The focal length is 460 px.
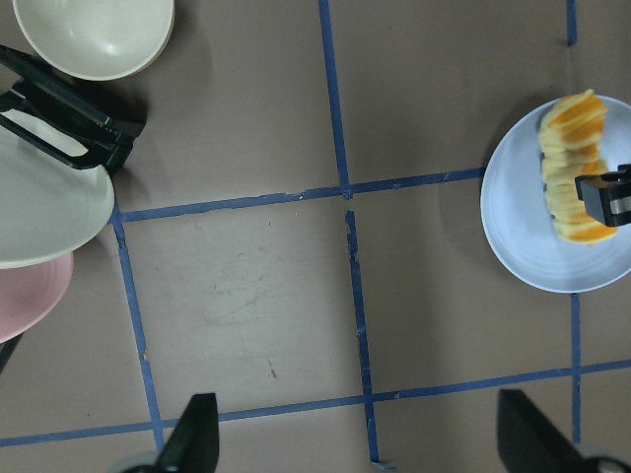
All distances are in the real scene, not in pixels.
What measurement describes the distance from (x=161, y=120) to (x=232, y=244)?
0.471 ft

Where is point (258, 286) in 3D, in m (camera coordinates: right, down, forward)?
(-0.066, 0.055, 0.492)

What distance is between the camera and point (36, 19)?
16.36 inches

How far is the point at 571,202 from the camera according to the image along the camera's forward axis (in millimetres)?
443

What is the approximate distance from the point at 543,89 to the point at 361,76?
0.616 feet

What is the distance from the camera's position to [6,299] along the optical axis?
15.85 inches

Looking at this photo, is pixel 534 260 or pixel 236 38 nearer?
pixel 236 38

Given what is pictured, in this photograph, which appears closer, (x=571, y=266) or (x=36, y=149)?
(x=36, y=149)

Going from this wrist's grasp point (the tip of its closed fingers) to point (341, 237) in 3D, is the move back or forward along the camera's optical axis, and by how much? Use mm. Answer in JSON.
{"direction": "forward", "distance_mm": 325}

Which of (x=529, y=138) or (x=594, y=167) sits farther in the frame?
(x=529, y=138)

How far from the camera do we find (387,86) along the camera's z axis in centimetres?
45.9

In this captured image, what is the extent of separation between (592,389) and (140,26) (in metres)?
0.62

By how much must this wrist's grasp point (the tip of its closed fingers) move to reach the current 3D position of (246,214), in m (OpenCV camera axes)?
(-0.088, -0.081, 0.316)

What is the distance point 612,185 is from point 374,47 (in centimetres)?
24.9

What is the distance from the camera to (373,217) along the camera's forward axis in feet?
1.58

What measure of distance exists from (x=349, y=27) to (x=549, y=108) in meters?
0.21

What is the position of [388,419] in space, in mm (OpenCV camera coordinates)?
(80, 212, 526)

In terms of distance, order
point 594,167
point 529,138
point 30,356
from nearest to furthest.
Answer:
point 594,167
point 529,138
point 30,356

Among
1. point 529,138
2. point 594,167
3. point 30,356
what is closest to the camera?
point 594,167

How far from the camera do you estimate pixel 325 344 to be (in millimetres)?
507

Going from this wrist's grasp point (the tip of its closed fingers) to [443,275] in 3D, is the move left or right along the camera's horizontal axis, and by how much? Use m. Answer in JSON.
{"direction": "right", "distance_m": 0.122}

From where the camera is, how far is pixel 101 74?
0.42 meters

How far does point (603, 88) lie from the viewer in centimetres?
46.7

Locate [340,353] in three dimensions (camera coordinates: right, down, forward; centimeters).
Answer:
(2.3, 13.1, 50.9)

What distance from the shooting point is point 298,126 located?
0.46 meters

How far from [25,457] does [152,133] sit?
0.40 metres

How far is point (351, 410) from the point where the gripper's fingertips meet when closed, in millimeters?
390
